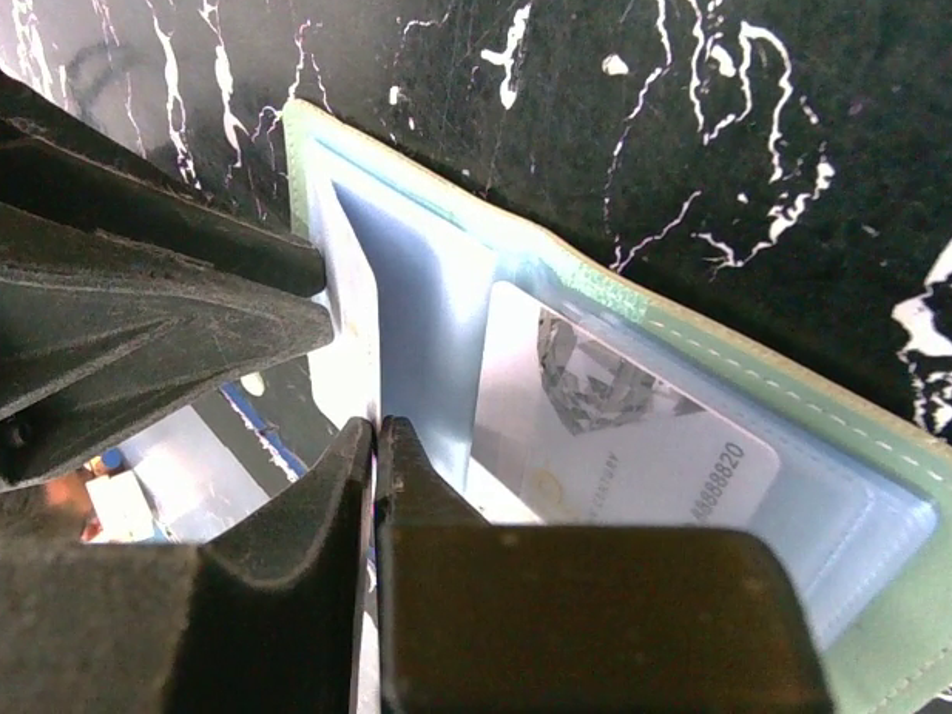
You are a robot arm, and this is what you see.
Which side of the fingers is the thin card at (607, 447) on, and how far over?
4.2 centimeters to the right

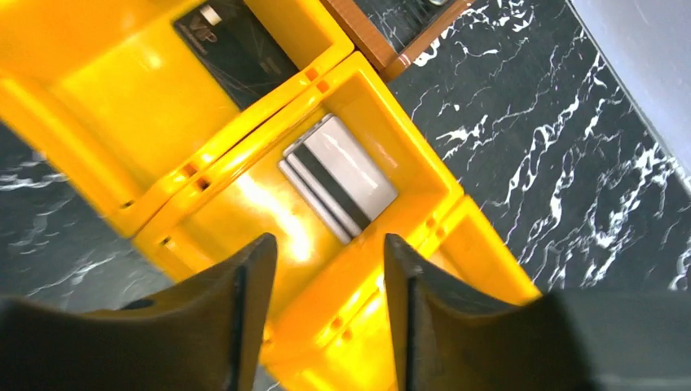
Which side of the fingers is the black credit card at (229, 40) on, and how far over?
7.6 centimeters to the left

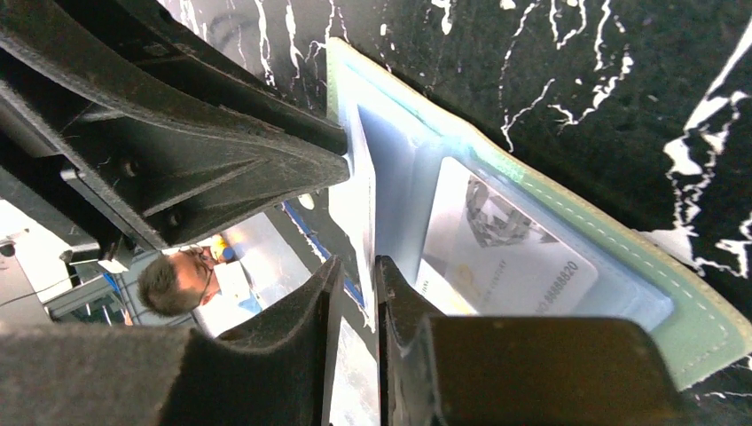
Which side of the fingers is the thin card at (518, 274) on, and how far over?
5.0 centimeters to the right

